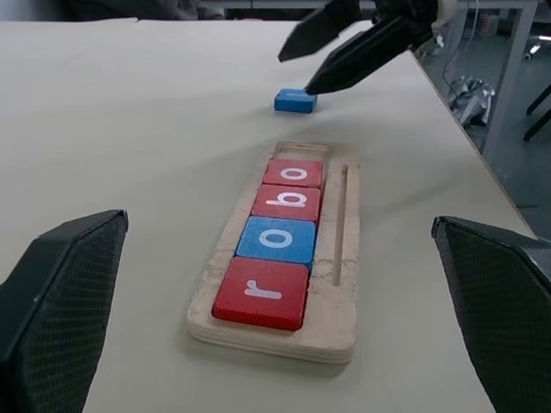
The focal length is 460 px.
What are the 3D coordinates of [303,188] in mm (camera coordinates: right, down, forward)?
(15, -9, 240)

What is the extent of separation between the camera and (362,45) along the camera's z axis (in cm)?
29.9

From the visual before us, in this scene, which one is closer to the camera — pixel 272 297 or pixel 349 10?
pixel 272 297

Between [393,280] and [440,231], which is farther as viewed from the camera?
[393,280]

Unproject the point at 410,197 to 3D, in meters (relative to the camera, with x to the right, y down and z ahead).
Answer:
(0.074, -0.005, 0.254)

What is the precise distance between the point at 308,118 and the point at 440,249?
25.4 centimetres

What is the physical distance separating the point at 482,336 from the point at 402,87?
1.212 ft

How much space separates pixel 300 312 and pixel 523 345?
0.096 meters

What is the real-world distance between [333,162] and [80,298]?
218 millimetres

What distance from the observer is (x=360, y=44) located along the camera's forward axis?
11.81 inches

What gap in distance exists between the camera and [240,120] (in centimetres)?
34.5

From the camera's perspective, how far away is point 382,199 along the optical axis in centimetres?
25.3

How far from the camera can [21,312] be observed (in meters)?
0.059

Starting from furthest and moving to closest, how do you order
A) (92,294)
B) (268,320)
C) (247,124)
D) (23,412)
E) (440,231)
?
(247,124)
(268,320)
(440,231)
(92,294)
(23,412)

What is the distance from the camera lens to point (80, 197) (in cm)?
24.5

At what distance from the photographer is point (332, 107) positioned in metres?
0.369

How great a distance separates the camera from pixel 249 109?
365mm

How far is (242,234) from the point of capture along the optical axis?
20.1 cm

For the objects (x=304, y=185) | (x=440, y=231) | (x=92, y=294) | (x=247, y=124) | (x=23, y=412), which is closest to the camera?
(x=23, y=412)

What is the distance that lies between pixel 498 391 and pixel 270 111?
305 mm

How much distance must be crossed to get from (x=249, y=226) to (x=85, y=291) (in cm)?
13.2

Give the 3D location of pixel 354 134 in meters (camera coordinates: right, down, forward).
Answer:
(0.055, -0.051, 0.322)

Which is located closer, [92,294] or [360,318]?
[92,294]
